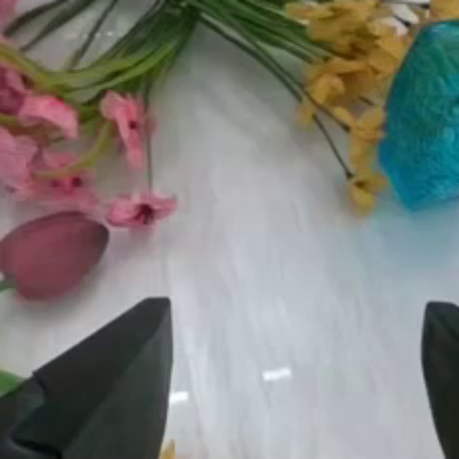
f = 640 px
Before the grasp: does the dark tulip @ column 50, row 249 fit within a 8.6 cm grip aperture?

Yes.

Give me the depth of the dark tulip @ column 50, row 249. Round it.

26 cm.

